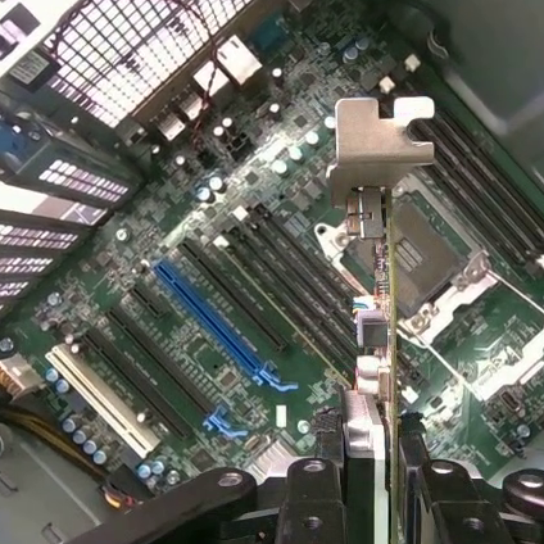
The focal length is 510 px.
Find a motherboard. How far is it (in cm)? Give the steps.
Position in the image: (190, 340)
Edges: (140, 476), (492, 139)
Span in the image = sqrt((492 - 140)^2 + (476 - 139)^2) = 487 px
Real span ≈ 30.5 cm
Distance from the camera = focal length * real span / span in the image = 510 * 30.5 / 487 = 31.9 cm
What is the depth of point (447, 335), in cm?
31.9
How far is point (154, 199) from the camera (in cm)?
31.3
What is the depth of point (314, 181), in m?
0.314
